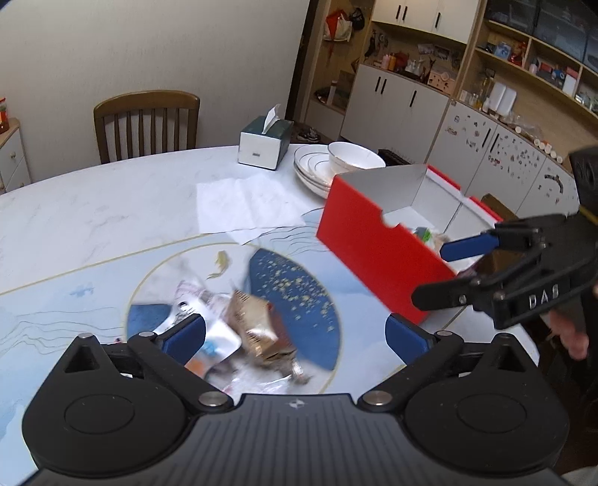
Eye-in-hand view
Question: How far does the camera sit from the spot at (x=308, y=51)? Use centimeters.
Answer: The depth is 256.9 centimeters.

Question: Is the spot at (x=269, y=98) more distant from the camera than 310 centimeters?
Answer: No.

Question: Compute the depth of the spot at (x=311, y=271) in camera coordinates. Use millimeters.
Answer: 380 millimeters.

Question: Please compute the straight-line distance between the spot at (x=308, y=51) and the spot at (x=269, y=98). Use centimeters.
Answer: Looks like 199.7 centimeters.

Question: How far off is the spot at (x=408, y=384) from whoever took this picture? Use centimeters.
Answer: 6.4 centimeters, roughly.

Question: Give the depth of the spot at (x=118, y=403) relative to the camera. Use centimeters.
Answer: About 4.9 centimeters.

